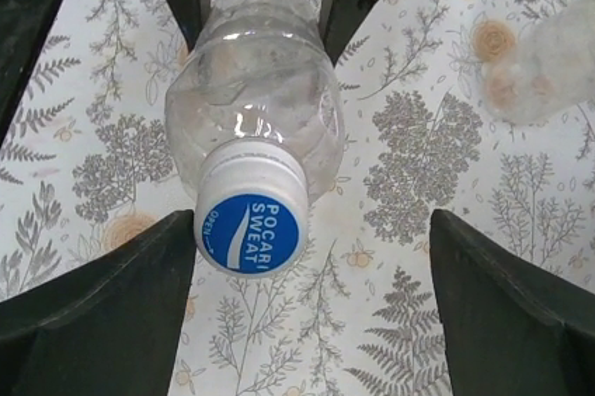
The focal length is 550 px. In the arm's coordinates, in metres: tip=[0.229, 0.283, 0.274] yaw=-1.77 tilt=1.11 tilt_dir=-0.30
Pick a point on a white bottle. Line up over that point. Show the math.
White bottle: at (254, 125)
Where the gripper would land: (311, 224)
Gap right in the picture ≈ -0.015 m
Gap up in the picture ≈ 0.030 m
Picture right, in the arm's axes = (cos(yaw), sin(yaw)) = (cos(-1.77), sin(-1.77)) = (-0.198, -0.980)
Picture up, in the arm's axes = (-sin(yaw), cos(yaw)) = (0.980, -0.198)
Move = gap right · picture right + gap up · picture up = -0.015 · (-0.198, -0.980) + 0.030 · (0.980, -0.198) = (0.032, 0.009) m
Target = tip + move = (0.229, 0.283) + (0.032, 0.009) = (0.261, 0.292) m
Distance to move = √(0.032² + 0.009²) = 0.033 m
Lined up to begin with (within 0.02 m)? 0.033 ≥ 0.02, so no
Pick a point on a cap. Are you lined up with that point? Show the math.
Cap: at (251, 216)
Where the gripper would land: (311, 224)
Gap right in the picture ≈ -0.016 m
Gap up in the picture ≈ 0.001 m
Picture right, in the arm's axes = (cos(yaw), sin(yaw)) = (cos(-1.77), sin(-1.77)) = (-0.198, -0.980)
Picture up, in the arm's axes = (-sin(yaw), cos(yaw)) = (0.980, -0.198)
Move = gap right · picture right + gap up · picture up = -0.016 · (-0.198, -0.980) + 0.001 · (0.980, -0.198) = (0.004, 0.015) m
Target = tip + move = (0.229, 0.283) + (0.004, 0.015) = (0.233, 0.298) m
Distance to move = √(0.004² + 0.015²) = 0.016 m
Lined up (within 0.02 m)? 0.016 < 0.02, so yes
